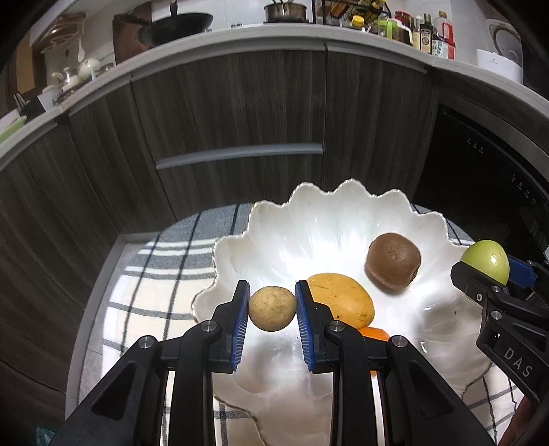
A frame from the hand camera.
### Estimate the camera's range to pixel (258, 224).
22.6 centimeters.

### Depth to pixel (147, 222), please.
84.9 centimeters.

### Is pixel (125, 224) nearer the camera than pixel (119, 129) is?
No.

### Of the two, pixel (200, 181) and pixel (291, 284), which one is farther back?
Pixel (200, 181).

